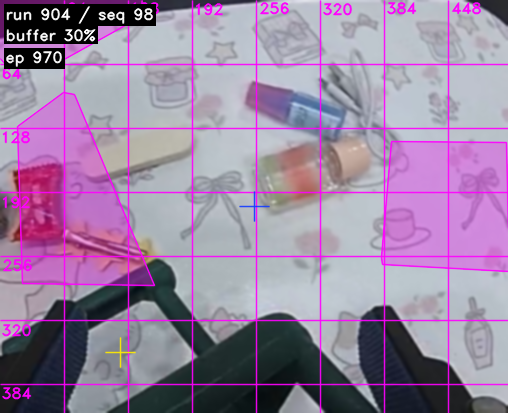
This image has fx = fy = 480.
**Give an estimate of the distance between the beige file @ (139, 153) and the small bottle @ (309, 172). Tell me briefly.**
Roughly 0.092 m.

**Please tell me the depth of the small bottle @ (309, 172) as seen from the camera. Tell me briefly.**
About 0.249 m.

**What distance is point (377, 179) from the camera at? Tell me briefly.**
Roughly 0.268 m from the viewpoint.

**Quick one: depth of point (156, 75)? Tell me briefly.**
Around 0.284 m.

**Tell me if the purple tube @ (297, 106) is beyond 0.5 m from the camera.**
Nope

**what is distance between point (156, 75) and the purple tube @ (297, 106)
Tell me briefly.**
About 0.090 m apart.

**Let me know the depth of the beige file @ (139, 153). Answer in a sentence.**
It's 0.256 m away.

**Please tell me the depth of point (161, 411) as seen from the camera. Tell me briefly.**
0.085 m or so.

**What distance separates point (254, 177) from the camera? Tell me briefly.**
Looks like 0.264 m.

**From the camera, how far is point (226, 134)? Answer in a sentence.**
I'd estimate 0.271 m.

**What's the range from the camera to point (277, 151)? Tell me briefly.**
0.272 m or so.

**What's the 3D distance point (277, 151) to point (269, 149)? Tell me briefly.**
roughly 0.005 m

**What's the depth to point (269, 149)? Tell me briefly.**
Close to 0.272 m.

